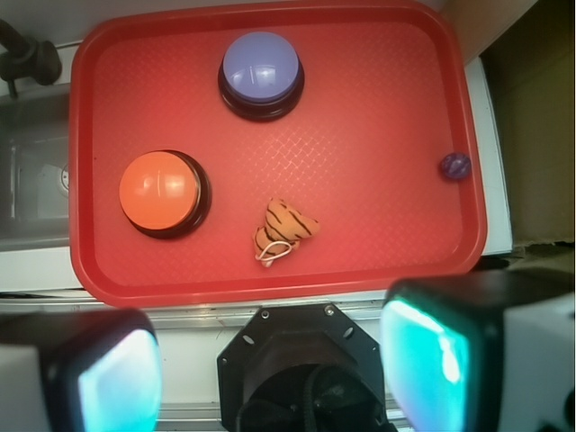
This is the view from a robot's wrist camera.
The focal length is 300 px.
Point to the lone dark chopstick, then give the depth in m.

Lone dark chopstick not found

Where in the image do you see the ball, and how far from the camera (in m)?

[454, 166], 0.32 m

